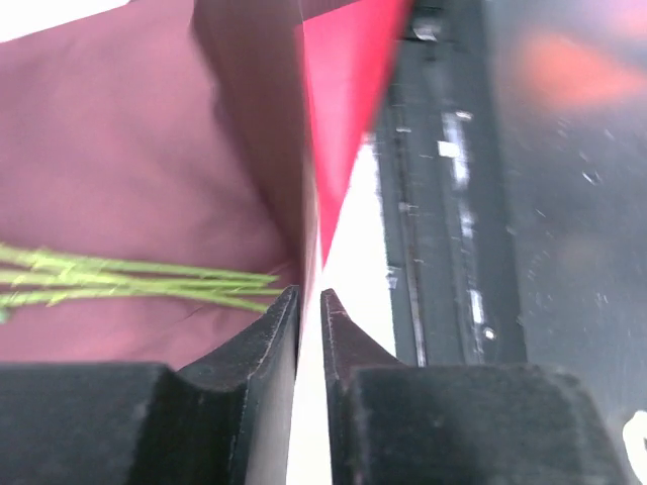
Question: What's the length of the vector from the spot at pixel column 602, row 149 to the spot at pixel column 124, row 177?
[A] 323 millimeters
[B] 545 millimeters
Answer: B

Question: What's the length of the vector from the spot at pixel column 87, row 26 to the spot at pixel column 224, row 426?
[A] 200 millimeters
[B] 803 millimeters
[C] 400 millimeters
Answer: C

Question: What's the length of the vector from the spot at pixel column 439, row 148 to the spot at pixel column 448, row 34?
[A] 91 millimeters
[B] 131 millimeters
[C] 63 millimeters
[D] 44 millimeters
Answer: B

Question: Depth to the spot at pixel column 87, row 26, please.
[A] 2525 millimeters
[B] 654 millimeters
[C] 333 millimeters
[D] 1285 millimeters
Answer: C

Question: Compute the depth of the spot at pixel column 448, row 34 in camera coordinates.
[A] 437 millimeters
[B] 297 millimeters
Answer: A

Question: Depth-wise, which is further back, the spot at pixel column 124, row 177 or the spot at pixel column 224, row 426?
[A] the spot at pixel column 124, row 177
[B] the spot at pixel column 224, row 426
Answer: A

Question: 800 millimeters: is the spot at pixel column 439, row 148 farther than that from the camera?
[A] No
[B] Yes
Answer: A

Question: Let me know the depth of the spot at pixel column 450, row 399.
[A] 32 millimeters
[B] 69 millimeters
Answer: A

